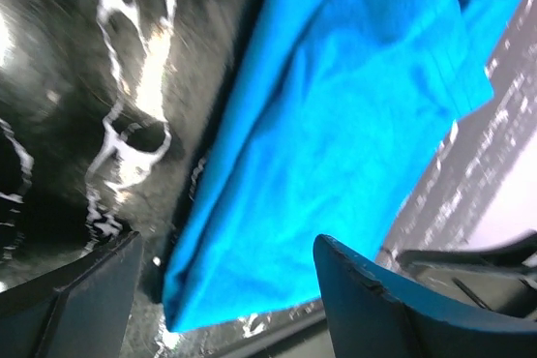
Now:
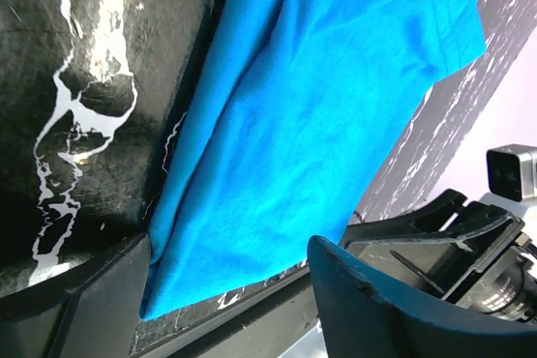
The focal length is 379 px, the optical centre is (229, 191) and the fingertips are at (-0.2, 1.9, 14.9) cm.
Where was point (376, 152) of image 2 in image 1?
[399, 189]
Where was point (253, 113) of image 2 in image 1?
[268, 151]
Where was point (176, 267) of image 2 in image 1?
[199, 286]
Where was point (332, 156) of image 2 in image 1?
[350, 191]
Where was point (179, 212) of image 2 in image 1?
[203, 236]
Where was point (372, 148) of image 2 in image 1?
[395, 185]
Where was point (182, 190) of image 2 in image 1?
[206, 216]
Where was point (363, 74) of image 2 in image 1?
[375, 117]
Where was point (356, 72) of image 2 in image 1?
[368, 114]
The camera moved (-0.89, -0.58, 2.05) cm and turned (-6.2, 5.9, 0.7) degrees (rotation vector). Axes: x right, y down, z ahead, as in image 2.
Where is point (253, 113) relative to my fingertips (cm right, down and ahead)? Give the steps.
Match in image 1: (268, 151)
Lens distortion: small
With the camera's turn undone = (268, 151) rotated by (6.2, -5.9, -0.7) degrees = (228, 109)
Parallax in x = 228 - 253 = -25 px
Pixels from centre = 228 - 229 = -1 px
Depth = (focal length · move right - pixels from centre · move ahead) / parallax = (379 · (-0.89) - (-1) · 2.05) / (-25) = (-337.31 - (-2.05)) / (-25) = -335.26 / (-25) = 13.4 cm
Right of the camera = (x - centre x) · depth / focal length = (253 - 229) · 13.4 / 379 = 0.8 cm
Down from the camera = (y - centre y) · depth / focal length = (113 - 191) · 13.4 / 379 = -2.8 cm
From the fingertips = (right, down, depth) - fingertips = (0.8, -2.8, 13.4) - (-0.2, 1.9, 14.9) = (1.0, -4.7, -1.5) cm
Would the fingertips close on that exact spot? no
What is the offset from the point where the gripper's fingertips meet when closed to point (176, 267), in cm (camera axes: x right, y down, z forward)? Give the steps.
Match in image 1: (199, 286)
Lens distortion: small
With the camera's turn undone = (199, 286) rotated by (6.2, -5.9, -0.7) degrees = (161, 245)
Parallax in y = 245 - 267 = -22 px
Pixels from centre = 245 - 191 = 54 px
Depth = (focal length · move down - pixels from centre · move ahead) / parallax = (379 · (-0.58) - 54 · 2.05) / (-22) = (-219.82 - 110.7) / (-22) = -330.52 / (-22) = 15.0 cm
Right of the camera = (x - centre x) · depth / focal length = (176 - 229) · 15.0 / 379 = -2.1 cm
Down from the camera = (y - centre y) · depth / focal length = (267 - 191) · 15.0 / 379 = 3.0 cm
From the fingertips = (right, down, depth) - fingertips = (-2.1, 3.0, 15.0) - (-0.2, 1.9, 14.9) = (-1.9, 1.1, 0.1) cm
Would the fingertips close on that exact spot? yes
